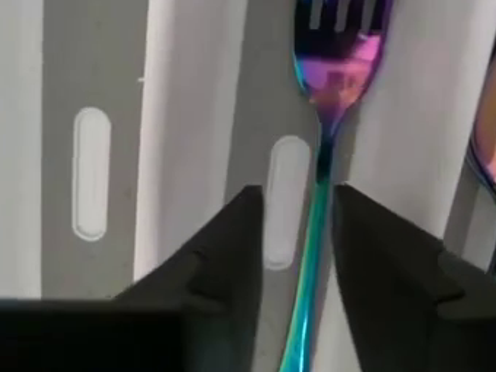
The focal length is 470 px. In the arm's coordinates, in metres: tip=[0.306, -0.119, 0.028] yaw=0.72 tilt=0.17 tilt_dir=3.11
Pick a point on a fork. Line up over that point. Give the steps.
Fork: pixel (336, 59)
Spot straight below the gripper: (303, 163)
Offset right in the image: about 0.007 m
Offset up in the image: about 0.030 m
Image right, in the arm's axes = (cos(yaw), sin(yaw)) = (cos(0.72), sin(0.72)) = (0.752, 0.659)
Image up, in the arm's axes = (-sin(yaw), cos(yaw)) = (-0.659, 0.752)
Move = offset right * image right + offset up * image up = 0.007 * (0.752, 0.659) + 0.030 * (-0.659, 0.752) = (-0.015, 0.027) m
Goal = tip + move = (0.306, -0.119) + (-0.015, 0.027) = (0.291, -0.092) m
Distance to move = sqrt((-0.015)^2 + 0.027^2) = 0.031 m
Lined up before the move (within 0.02 m)? 0.031 >= 0.02, so no
